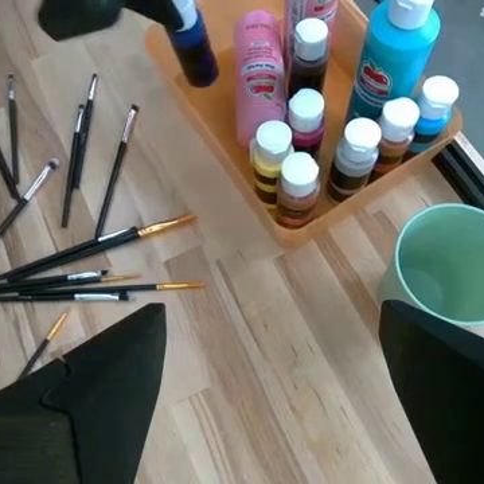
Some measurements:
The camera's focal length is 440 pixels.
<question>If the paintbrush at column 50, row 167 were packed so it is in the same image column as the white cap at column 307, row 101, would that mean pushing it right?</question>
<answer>yes</answer>
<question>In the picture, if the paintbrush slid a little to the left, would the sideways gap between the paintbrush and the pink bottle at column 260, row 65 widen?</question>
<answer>yes</answer>
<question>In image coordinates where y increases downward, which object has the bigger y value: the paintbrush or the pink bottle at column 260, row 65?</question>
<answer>the paintbrush</answer>
